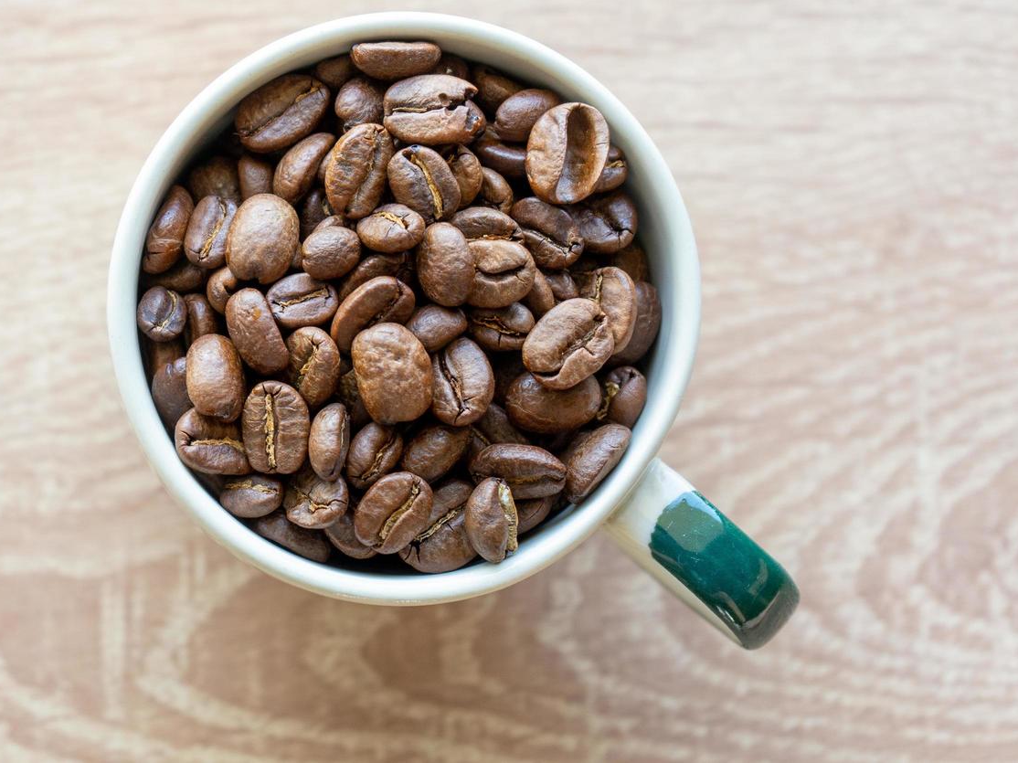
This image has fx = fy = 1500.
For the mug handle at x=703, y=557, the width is 1.0 centimeters.
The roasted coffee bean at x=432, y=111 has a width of 0.8 centimeters.
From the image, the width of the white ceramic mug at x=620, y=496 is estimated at 6.4 centimeters.
